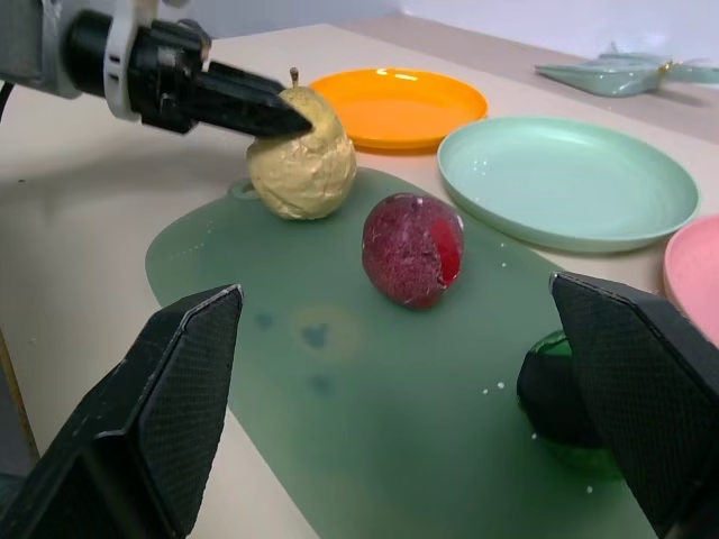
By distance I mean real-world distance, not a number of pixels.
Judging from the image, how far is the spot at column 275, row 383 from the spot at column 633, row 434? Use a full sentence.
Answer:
distance from the spot at column 275, row 383 to the spot at column 633, row 434 is roughly 17.1cm
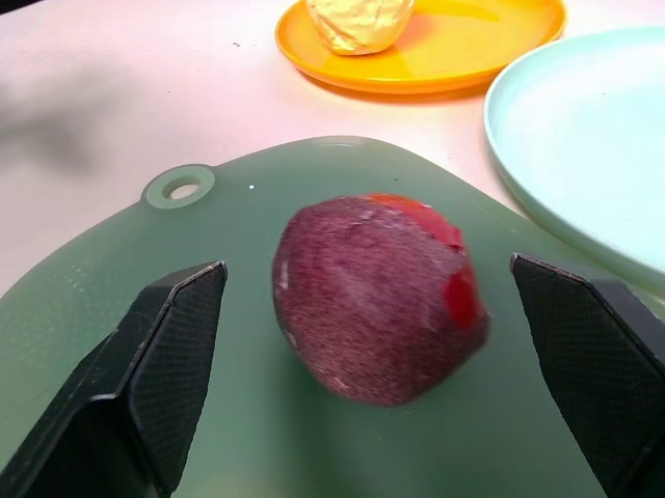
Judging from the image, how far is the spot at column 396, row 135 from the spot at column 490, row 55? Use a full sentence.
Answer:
distance from the spot at column 396, row 135 to the spot at column 490, row 55 is roughly 10.9cm
